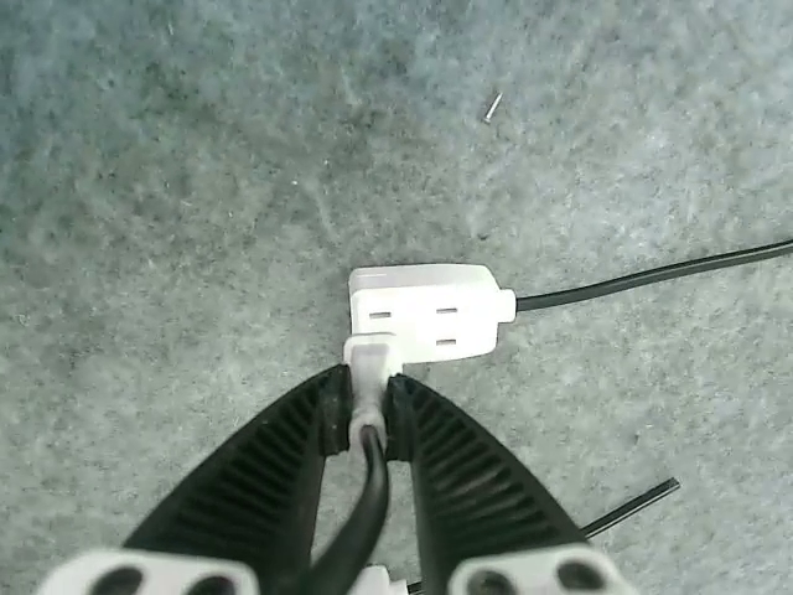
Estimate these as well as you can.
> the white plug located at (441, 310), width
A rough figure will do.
Roughly 3 centimetres.
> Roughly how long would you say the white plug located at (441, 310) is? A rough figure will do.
It measures roughly 6 centimetres.
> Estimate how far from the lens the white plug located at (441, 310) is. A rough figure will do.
Around 18 centimetres.
